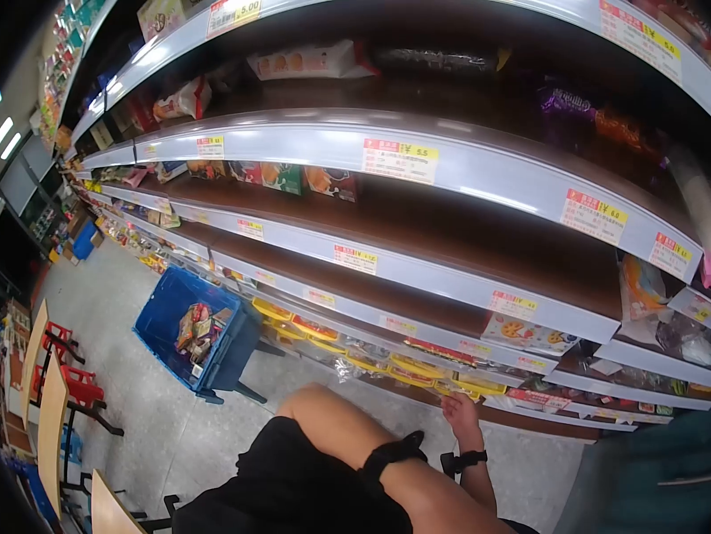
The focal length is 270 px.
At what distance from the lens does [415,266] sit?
0.342 m

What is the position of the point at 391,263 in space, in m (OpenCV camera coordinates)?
(0.047, -0.005, 0.354)

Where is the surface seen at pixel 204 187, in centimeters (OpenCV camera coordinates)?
(-36.3, -19.0, 56.1)

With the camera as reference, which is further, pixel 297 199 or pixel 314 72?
pixel 297 199

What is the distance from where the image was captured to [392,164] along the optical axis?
0.700 feet

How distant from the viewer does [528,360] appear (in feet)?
1.396

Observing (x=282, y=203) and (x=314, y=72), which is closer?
(x=314, y=72)

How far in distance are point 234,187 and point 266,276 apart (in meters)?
0.223

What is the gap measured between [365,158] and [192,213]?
0.461 metres

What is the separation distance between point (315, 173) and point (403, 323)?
1.036 ft

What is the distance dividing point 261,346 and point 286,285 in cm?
110.0

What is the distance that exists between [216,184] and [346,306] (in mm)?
398

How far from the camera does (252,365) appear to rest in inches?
63.59

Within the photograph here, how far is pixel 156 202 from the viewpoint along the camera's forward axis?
1.918 ft

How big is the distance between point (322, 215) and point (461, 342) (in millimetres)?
346

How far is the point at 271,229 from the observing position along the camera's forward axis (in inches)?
16.63

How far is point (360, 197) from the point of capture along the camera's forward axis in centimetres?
41.7

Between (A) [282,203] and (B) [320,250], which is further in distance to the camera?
(A) [282,203]

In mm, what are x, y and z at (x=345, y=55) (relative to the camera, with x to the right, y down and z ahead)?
(-18, -260, 262)

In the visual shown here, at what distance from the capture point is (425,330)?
1.638 feet

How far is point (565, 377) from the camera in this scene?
0.418 meters
